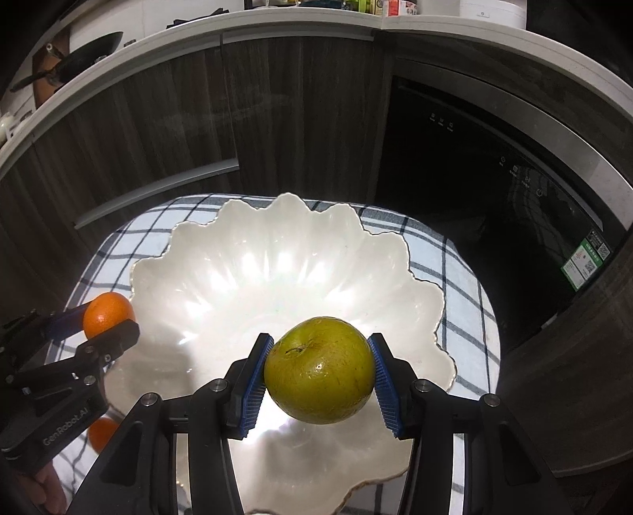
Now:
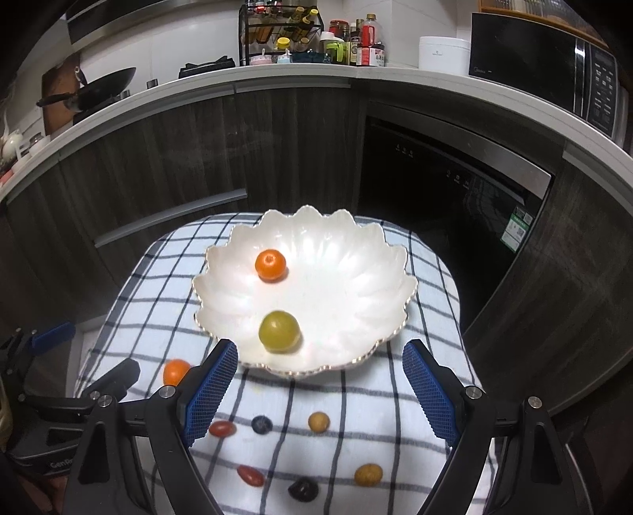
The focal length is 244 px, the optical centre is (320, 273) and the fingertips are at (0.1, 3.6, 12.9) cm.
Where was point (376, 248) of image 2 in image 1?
[391, 279]
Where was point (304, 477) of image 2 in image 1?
out of view
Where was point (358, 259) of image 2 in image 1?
[358, 295]
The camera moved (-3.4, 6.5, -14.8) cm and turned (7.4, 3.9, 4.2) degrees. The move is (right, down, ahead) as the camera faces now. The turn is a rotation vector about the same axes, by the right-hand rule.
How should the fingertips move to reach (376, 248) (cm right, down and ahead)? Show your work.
In image 1: (391, 279)
Lens distortion: small
Without the rotation = (391, 279) rotated by (-7.4, -3.9, -4.2) degrees = (375, 306)
Disparity in y = 306 - 248 = 58 px
Pixels from centre = 306 - 273 = 33 px
Depth = (focal length · move down - pixels from centre · move ahead) / disparity = (244 · 6.5 - 33 · (-14.8)) / 58 = (1586 - (-488.4)) / 58 = 2074.4 / 58 = 35.8 cm
Right of the camera ≈ 8.4 cm
Down from the camera ≈ -3.6 cm
Offset = (right, down, depth) - fingertips = (8.4, -3.6, 35.8) - (0.1, 3.6, 12.9) = (8.3, -7.2, 22.9) cm
Between the fingers? no
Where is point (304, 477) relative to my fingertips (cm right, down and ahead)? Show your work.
In image 1: out of view, so can't triangulate
Depth by eye ≈ 18.1 cm
Right of the camera ≈ -1.6 cm
Down from the camera ≈ 20.4 cm
Offset = (right, down, depth) - fingertips = (-1.6, 20.4, 18.1) - (0.1, 3.6, 12.9) = (-1.7, 16.8, 5.2) cm
Between the fingers? no
